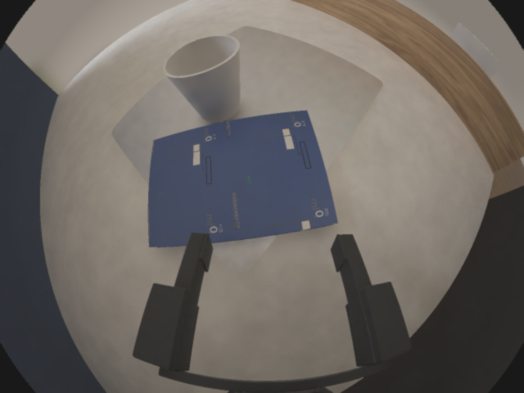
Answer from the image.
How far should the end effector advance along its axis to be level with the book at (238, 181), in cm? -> around 7.6 centimeters
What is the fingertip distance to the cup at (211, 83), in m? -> around 0.167 meters
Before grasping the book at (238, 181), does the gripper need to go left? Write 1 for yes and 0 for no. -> 1
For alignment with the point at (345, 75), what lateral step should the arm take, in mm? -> right by 136 millimeters
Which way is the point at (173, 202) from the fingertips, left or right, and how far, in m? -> left by 0.112 meters
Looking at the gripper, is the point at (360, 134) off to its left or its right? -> right
